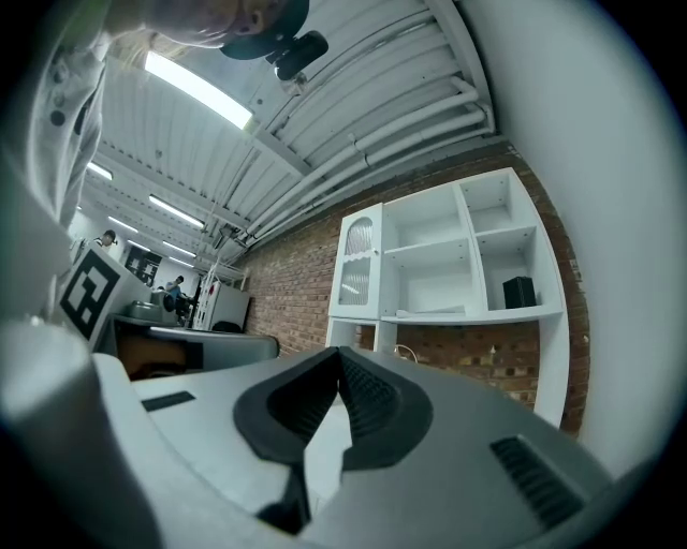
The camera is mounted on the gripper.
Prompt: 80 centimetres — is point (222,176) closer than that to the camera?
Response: Nope.

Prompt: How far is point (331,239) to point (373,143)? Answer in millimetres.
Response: 940 millimetres.

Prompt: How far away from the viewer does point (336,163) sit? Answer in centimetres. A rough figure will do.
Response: 127 centimetres.

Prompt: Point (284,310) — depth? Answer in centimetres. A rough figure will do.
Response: 172 centimetres.

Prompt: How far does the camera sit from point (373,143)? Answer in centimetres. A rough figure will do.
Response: 104 centimetres.

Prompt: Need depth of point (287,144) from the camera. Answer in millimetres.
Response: 1454 millimetres.

